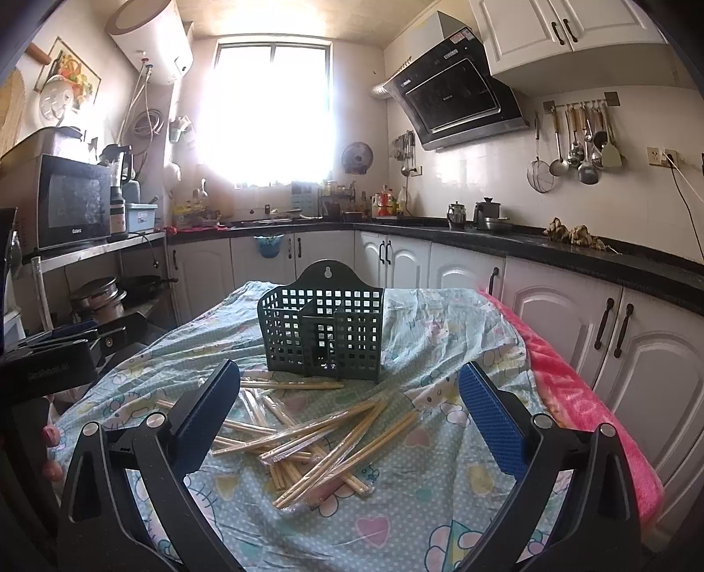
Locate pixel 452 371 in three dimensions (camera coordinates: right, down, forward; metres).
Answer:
(0.153, 0.123, 0.371)

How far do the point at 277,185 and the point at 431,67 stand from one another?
4.907 feet

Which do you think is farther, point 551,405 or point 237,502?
point 551,405

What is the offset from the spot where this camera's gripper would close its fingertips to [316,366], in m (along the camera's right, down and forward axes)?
(-0.051, 0.077, 0.254)

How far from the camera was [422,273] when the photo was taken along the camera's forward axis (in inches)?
45.39

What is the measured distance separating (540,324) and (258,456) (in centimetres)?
73.1

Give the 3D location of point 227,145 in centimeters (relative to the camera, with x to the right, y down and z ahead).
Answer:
(-103.6, -120.9, 188.2)

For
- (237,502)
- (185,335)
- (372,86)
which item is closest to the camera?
(237,502)

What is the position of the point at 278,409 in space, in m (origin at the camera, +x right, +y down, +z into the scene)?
(-0.089, 0.150, 0.306)

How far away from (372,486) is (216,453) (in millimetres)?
162

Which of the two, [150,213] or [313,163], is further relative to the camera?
[313,163]

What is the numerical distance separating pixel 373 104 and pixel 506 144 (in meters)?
1.547

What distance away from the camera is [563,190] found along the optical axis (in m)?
0.872

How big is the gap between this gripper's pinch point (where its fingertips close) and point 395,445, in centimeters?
18.1

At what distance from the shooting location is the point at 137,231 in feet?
3.523

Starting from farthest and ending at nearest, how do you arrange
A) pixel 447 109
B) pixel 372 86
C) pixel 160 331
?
1. pixel 372 86
2. pixel 447 109
3. pixel 160 331

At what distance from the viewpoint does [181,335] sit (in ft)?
1.641

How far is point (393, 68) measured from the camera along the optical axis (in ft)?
6.329

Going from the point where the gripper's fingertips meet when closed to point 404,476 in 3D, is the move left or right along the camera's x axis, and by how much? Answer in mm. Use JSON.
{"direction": "right", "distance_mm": 51}

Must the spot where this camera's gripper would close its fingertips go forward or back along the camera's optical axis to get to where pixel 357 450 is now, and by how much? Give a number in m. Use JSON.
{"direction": "forward", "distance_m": 0.116}

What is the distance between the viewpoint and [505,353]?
0.403 metres

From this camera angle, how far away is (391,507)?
0.173 m

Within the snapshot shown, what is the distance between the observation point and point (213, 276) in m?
1.547

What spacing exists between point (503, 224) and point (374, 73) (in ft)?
7.151

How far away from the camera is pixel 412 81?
128.4 centimetres

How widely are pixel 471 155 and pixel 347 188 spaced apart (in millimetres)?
1102

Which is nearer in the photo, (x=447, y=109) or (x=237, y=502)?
(x=237, y=502)
